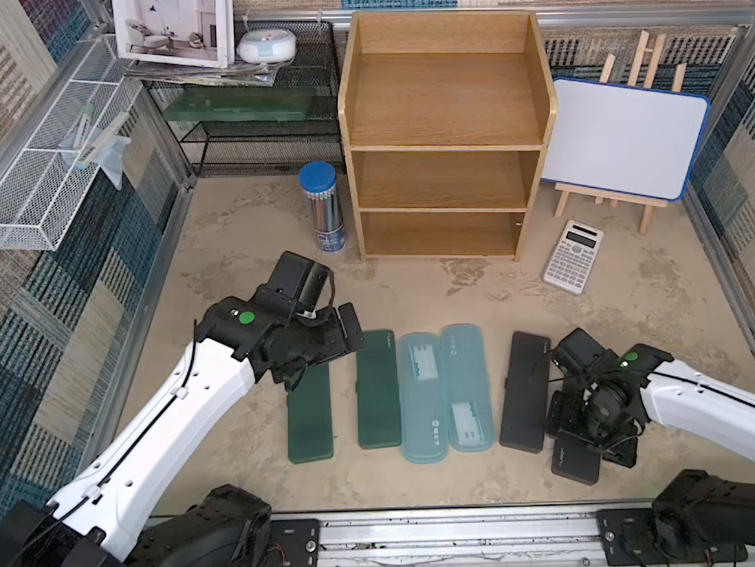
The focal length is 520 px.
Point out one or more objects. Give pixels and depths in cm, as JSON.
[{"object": "green tray on rack", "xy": [194, 104], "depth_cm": 100.8}, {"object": "white wire basket", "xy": [27, 210], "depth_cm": 70.9}, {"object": "black wire rack", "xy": [297, 122], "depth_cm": 95.9}, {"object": "blue lid cylindrical canister", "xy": [318, 179], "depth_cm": 93.8}, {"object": "whiteboard on wooden easel", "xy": [637, 142], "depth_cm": 101.1}, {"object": "white calculator", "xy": [571, 264], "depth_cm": 104.2}]
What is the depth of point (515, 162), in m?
1.01
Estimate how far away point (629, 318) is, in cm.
98.7
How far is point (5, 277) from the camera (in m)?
0.73
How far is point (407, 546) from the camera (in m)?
0.77
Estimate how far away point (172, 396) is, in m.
0.47
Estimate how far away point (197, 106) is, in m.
1.01
